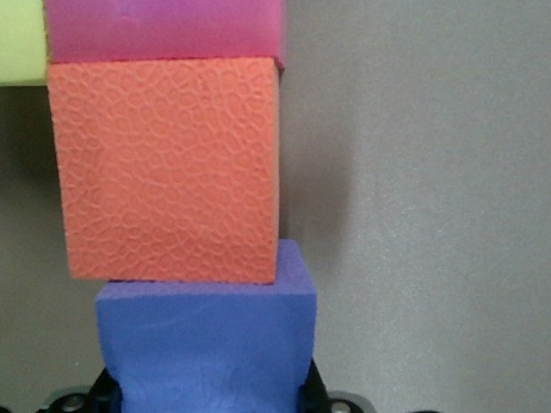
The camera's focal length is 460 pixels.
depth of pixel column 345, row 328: 0.195m
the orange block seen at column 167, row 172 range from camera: 0.119m
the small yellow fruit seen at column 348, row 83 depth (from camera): no small yellow fruit visible
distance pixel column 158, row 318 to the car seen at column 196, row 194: not in view
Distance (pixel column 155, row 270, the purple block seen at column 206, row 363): 0.029m
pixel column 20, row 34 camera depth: 0.115m
